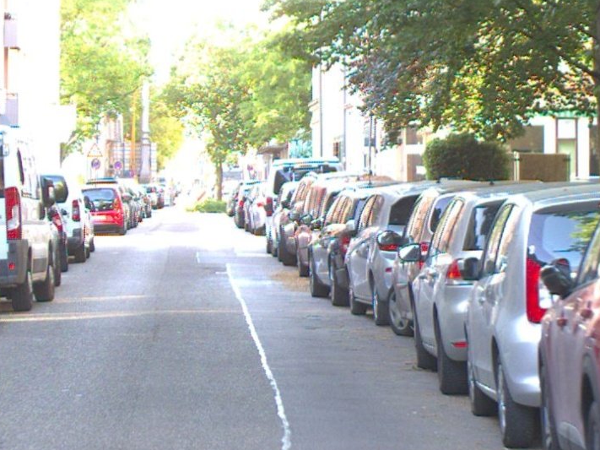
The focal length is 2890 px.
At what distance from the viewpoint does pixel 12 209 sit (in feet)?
109

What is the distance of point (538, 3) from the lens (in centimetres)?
5469

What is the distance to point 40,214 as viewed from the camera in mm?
33161

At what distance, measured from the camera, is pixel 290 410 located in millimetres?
19296

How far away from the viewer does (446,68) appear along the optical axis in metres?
60.6

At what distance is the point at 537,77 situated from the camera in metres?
57.2
